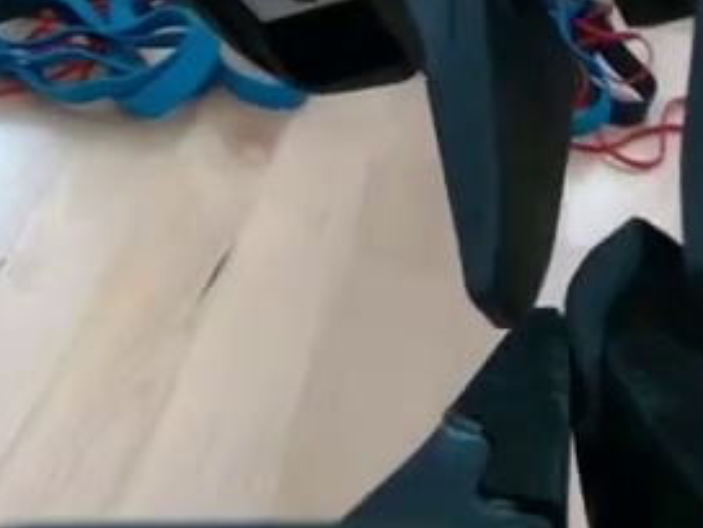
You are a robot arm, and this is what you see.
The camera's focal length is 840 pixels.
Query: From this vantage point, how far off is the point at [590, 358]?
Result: 9.3 cm.
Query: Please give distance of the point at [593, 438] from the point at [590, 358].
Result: 0.9 cm.
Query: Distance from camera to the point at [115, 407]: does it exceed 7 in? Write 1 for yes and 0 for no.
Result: 1
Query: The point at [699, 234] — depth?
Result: 10.0 cm.
